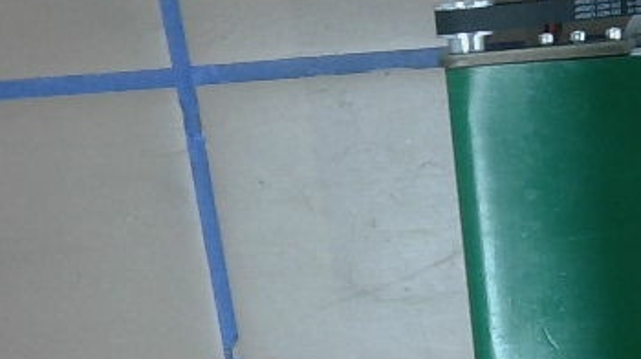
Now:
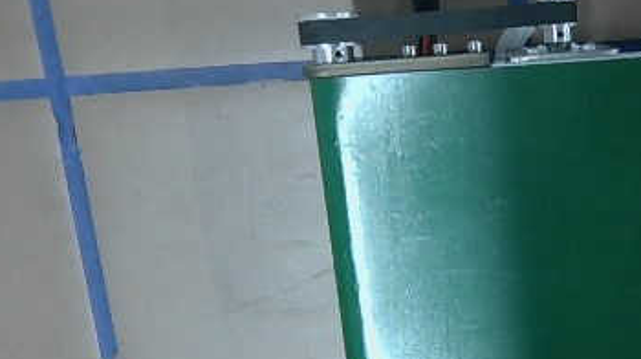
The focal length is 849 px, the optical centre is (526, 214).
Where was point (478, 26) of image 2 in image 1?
[615, 12]
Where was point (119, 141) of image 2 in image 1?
[243, 130]
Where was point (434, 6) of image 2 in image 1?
out of view
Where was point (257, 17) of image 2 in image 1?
[381, 4]
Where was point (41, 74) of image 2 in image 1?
[168, 64]
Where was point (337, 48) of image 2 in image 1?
[474, 37]
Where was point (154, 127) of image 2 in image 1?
[278, 116]
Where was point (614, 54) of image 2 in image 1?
out of view
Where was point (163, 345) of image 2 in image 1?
[283, 331]
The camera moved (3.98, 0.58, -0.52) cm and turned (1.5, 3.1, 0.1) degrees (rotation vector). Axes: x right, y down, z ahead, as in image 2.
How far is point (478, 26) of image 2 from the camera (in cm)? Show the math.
In image 1: (615, 12)
Lens distortion: small
With the camera's turn undone = (615, 12) rotated by (-1.5, -3.1, -0.1) degrees = (568, 36)
Parallax in x = 568 − 478 = 90 px
Pixels from centre = 568 − 526 = 42 px
Depth = (focal length × move right − pixels from centre × move ahead) / parallax = (849 × 3.98 − 42 × (-0.52)) / 90 = (3379.02 − (-21.84)) / 90 = 3400.86 / 90 = 37.8 cm
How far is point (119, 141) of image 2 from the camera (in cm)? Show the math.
In image 1: (243, 130)
Lens distortion: small
With the camera's turn undone = (243, 130) rotated by (-1.5, -3.1, -0.1) degrees = (192, 151)
Parallax in x = 192 − 119 = 73 px
Pixels from centre = 192 − 526 = -334 px
Depth = (focal length × move right − pixels from centre × move ahead) / parallax = (849 × 3.98 − (-334) × (-0.52)) / 73 = (3379.02 − 173.68) / 73 = 3205.34 / 73 = 43.9 cm
